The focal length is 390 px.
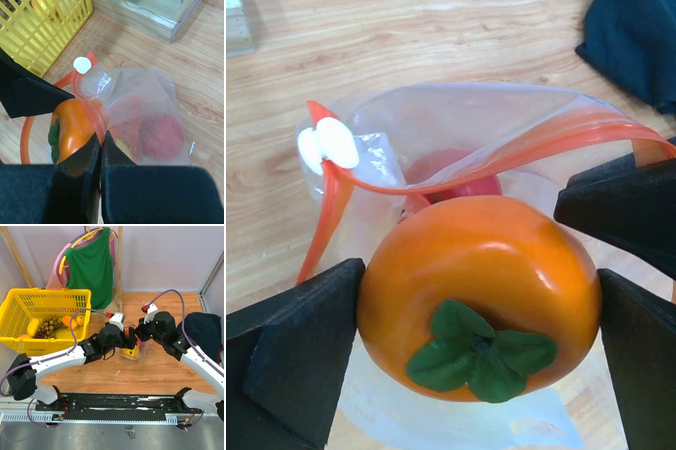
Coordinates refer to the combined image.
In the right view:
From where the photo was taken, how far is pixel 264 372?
8.5 cm

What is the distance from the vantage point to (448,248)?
0.112 meters

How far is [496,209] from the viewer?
11.8 cm

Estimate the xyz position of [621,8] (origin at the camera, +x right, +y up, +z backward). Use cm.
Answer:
(19.5, 24.9, -42.2)

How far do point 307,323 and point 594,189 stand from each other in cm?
8.7

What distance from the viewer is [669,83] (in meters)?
0.402

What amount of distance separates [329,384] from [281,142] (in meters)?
0.253

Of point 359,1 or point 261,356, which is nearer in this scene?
point 261,356

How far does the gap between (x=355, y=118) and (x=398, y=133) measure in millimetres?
39

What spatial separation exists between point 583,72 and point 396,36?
0.214 m

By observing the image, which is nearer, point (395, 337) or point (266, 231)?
point (395, 337)

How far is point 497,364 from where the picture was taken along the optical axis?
12.5cm

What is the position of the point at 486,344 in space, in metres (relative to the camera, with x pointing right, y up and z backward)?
(0.011, -0.038, -0.121)

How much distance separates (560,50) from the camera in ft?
1.411

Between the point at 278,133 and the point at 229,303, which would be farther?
the point at 278,133

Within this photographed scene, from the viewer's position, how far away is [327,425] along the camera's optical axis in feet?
0.397

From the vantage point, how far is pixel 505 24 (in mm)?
416

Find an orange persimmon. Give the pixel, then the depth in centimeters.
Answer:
(474, 253), 11.0 centimeters

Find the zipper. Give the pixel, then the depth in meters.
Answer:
(583, 133), 0.095 meters
